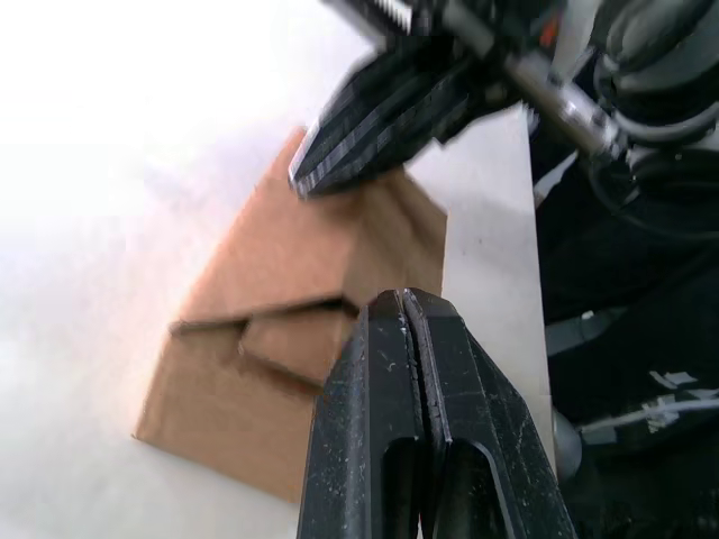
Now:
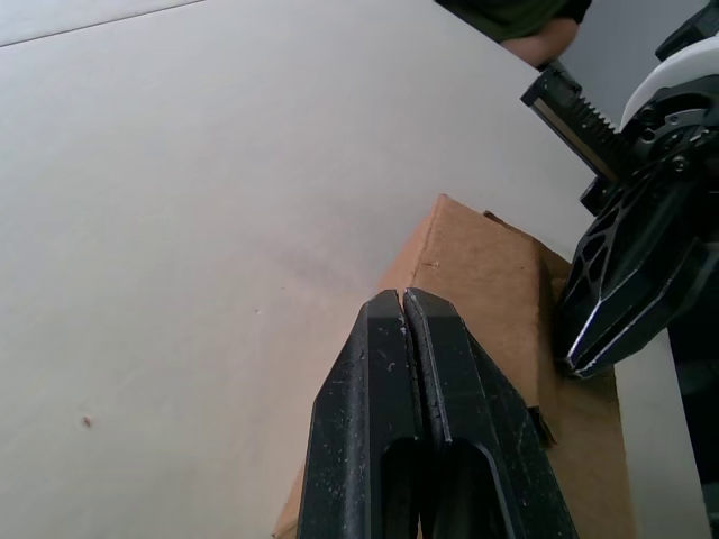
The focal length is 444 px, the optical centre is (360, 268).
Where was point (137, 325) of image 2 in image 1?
out of view
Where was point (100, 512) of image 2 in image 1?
out of view
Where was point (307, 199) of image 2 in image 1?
[185, 146]
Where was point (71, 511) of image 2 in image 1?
out of view
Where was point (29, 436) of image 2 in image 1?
out of view
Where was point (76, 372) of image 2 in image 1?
out of view
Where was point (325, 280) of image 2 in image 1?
[199, 221]
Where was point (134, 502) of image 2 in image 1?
out of view
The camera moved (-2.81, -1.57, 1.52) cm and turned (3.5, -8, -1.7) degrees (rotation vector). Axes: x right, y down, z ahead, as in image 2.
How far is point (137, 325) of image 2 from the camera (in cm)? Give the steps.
In image 1: out of view, so can't triangulate
Depth by eye ≈ 14.5 cm
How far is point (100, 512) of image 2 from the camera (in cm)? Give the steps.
In image 1: out of view, so can't triangulate
Depth by eye ≈ 10.9 cm
